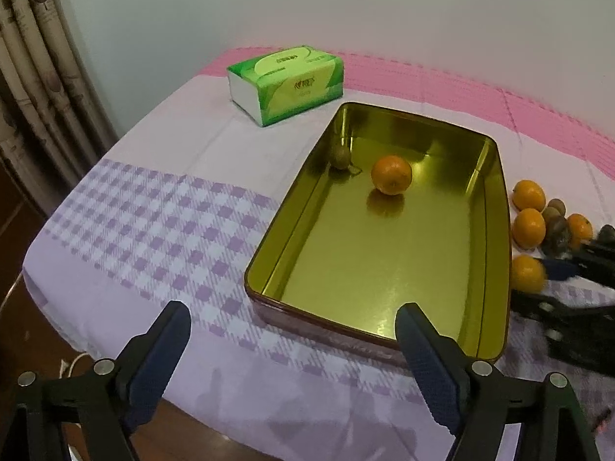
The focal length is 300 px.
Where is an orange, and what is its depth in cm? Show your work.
Location: (392, 173)
Edge pixels: (391, 155), (391, 195)
Span in pixels = 195 - 155 = 40 px
Real span ~ 3.7 cm
Depth = focal length * real span / span in pixels = 300 * 3.7 / 40 = 27.8 cm
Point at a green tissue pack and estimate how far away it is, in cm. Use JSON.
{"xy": [286, 82], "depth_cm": 33.9}
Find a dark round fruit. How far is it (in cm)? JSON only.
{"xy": [549, 243], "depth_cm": 21.0}
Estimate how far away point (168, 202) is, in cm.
29.9
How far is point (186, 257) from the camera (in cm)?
25.4
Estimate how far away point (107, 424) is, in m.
0.048
